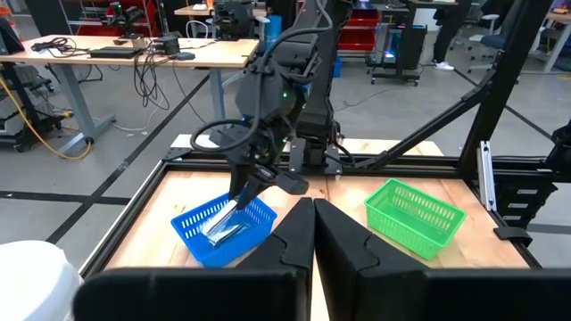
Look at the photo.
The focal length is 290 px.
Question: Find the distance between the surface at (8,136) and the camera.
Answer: 90.6 inches

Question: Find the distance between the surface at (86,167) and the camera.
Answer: 85.4 inches

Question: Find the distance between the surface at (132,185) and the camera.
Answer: 78.2 inches

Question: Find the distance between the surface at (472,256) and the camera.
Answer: 20.0 inches

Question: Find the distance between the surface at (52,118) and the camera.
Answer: 101.7 inches

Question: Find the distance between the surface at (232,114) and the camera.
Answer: 116.9 inches

